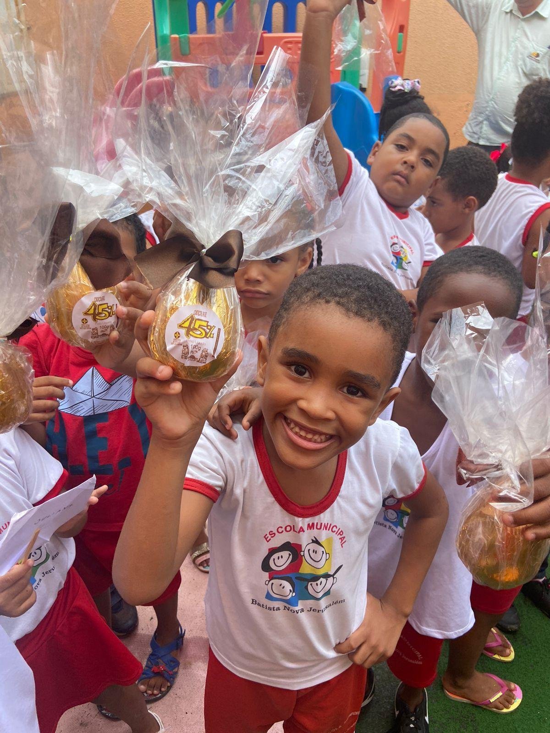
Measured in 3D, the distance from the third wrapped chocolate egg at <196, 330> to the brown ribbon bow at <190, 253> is 9.1 centimetres.
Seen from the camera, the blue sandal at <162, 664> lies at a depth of 126.6 centimetres.
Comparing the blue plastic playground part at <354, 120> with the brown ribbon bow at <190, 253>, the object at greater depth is the blue plastic playground part.
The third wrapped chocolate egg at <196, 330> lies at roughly 71.8 centimetres from the camera.
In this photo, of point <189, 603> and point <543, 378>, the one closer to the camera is point <543, 378>.
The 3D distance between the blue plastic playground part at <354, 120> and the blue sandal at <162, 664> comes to 145.6 centimetres.
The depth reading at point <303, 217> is 91.8 centimetres.
